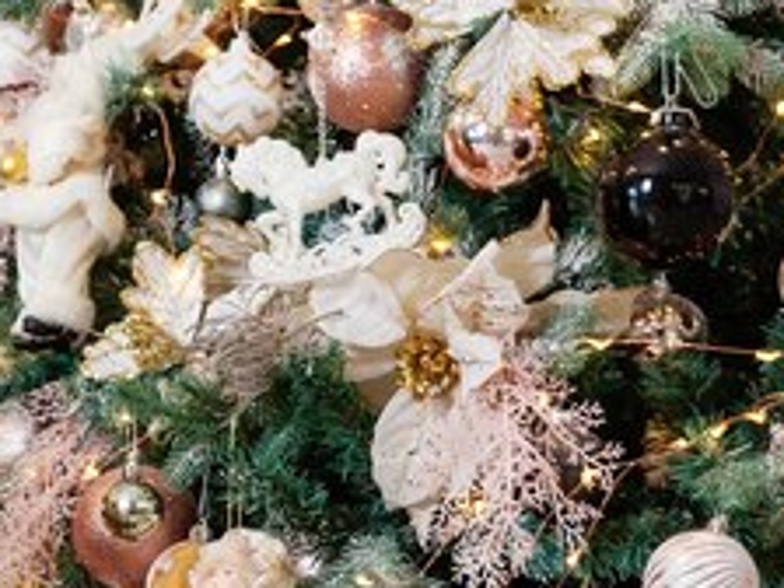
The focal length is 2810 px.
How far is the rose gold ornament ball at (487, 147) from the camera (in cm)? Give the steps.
Edge pixels: (442, 147), (546, 147)
Real span: about 7.4 cm
Apparent span = 546 - 442 = 104 px
Depth = focal length * real span / apparent span = 2810 * 7.4 / 104 = 199.9 cm
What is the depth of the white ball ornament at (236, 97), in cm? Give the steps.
Edge pixels: (196, 129), (274, 67)
Real span: about 7.7 cm
Apparent span = sqrt((274 - 196)^2 + (129 - 67)^2) = 100 px
Depth = focal length * real span / apparent span = 2810 * 7.7 / 100 = 216.4 cm
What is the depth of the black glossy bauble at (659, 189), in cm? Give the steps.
Edge pixels: (666, 107), (666, 269)
Real span: about 11.3 cm
Apparent span = 269 - 107 = 162 px
Depth = focal length * real span / apparent span = 2810 * 11.3 / 162 = 196.0 cm
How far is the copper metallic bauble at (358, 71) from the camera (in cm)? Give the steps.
Edge pixels: (360, 5), (360, 134)
Real span: about 9.6 cm
Apparent span = 134 - 5 = 129 px
Depth = focal length * real span / apparent span = 2810 * 9.6 / 129 = 209.1 cm
